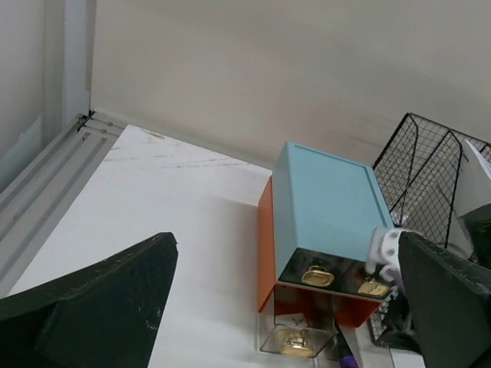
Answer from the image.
Q1. how far forward along the gripper's pointing direction is the box at 286,250 relative to the finger tips
Measure in metres.
A1. Approx. 0.164 metres

